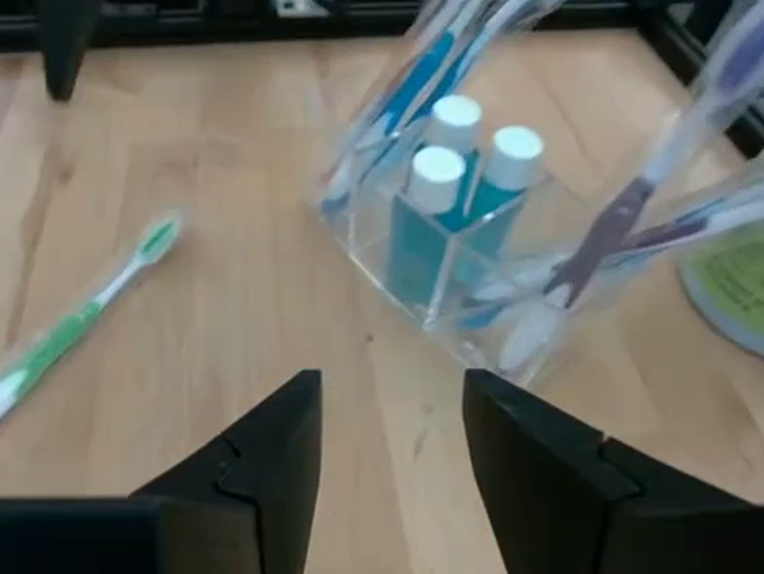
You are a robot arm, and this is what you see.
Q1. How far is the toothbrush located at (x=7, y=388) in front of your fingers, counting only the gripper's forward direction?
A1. 5 in.

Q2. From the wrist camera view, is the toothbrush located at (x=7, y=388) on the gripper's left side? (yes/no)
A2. Yes.

